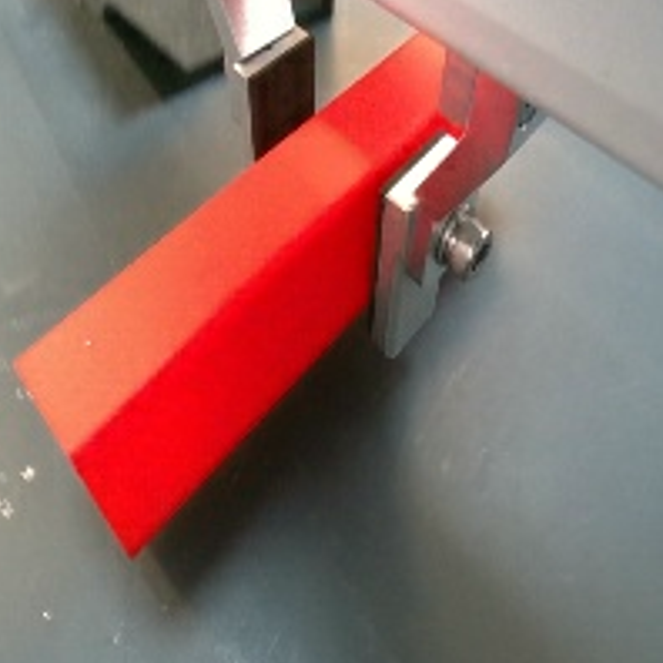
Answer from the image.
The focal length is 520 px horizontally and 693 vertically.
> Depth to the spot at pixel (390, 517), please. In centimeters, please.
Looks like 13.4 cm.
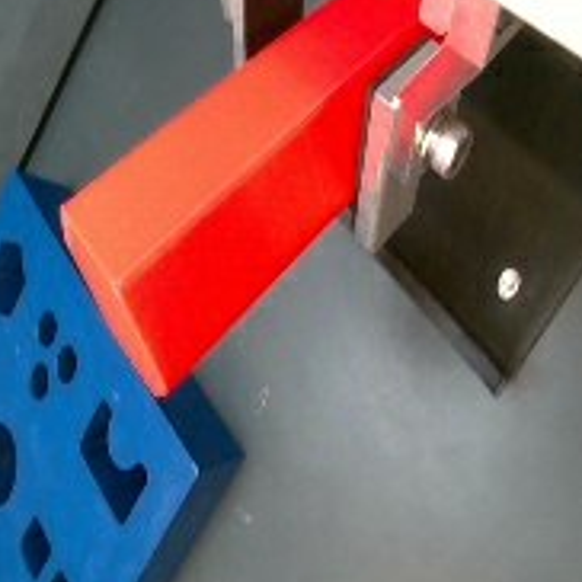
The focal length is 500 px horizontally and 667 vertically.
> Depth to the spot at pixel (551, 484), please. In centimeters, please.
Looks like 24.5 cm.
